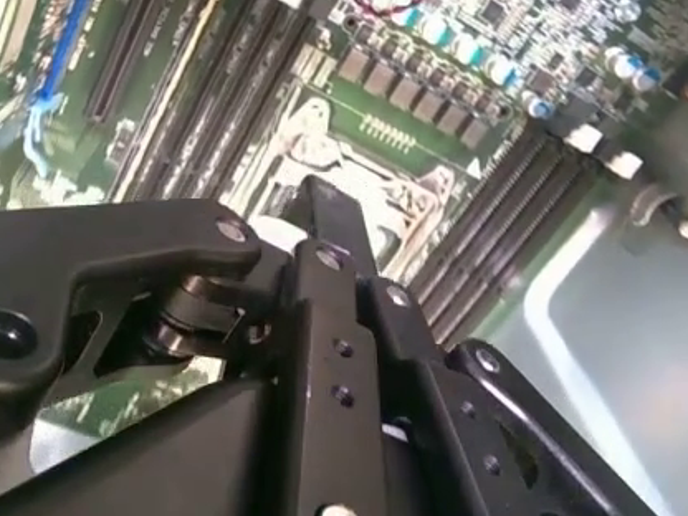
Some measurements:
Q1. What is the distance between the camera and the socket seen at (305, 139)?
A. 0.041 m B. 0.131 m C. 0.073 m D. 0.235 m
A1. D. 0.235 m

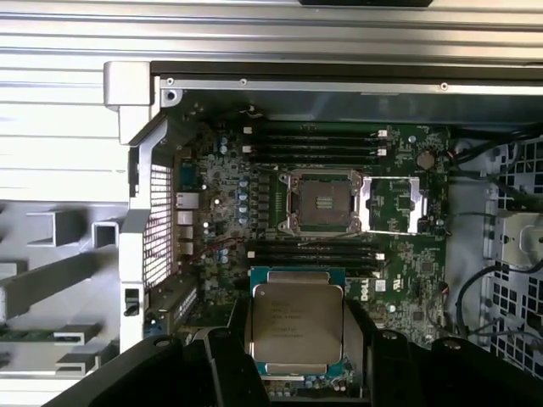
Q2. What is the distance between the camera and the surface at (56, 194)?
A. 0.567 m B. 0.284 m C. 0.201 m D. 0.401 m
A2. D. 0.401 m

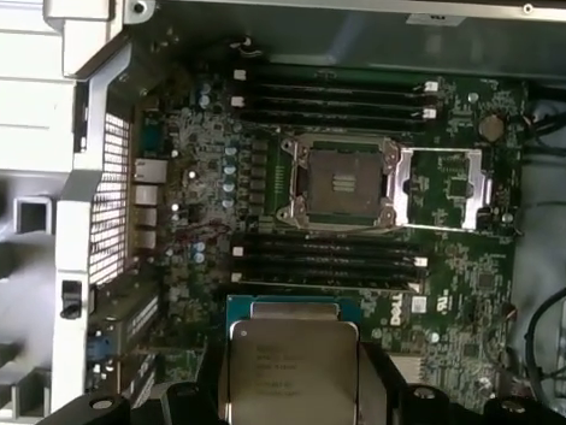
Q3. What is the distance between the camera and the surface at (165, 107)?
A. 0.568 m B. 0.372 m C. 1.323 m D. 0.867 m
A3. B. 0.372 m

